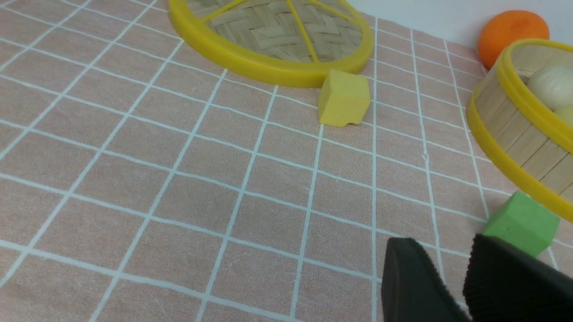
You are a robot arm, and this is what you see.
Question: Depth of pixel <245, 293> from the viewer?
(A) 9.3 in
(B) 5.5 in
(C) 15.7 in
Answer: A

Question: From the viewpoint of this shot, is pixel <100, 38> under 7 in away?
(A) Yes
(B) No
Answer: B

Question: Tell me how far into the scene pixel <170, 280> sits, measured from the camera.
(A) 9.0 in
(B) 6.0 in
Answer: A

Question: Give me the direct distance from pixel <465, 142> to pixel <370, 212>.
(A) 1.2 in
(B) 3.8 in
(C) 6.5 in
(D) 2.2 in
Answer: C

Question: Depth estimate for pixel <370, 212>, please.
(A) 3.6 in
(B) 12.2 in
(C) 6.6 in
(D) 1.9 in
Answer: B

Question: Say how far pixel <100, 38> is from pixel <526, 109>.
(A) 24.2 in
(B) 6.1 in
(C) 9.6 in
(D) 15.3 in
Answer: D

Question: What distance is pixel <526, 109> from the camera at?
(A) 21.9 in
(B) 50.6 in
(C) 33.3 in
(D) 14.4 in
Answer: D

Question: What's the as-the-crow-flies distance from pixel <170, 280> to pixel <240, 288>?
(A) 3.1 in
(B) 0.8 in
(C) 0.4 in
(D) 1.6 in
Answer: D

